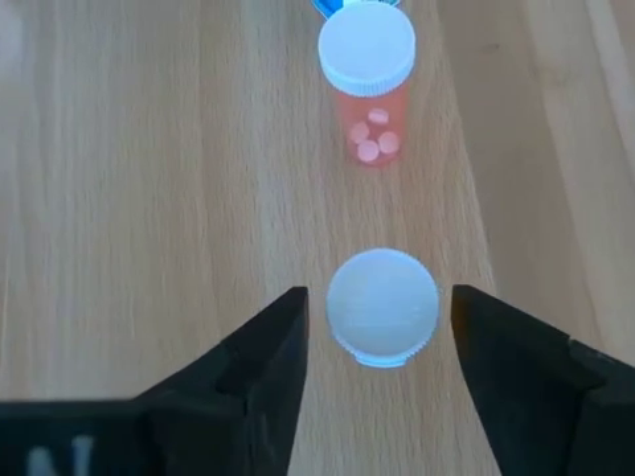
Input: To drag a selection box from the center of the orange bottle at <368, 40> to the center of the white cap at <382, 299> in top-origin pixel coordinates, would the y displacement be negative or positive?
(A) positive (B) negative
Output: (A) positive
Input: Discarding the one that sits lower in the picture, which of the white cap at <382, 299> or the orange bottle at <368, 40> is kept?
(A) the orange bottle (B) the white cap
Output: (A) the orange bottle
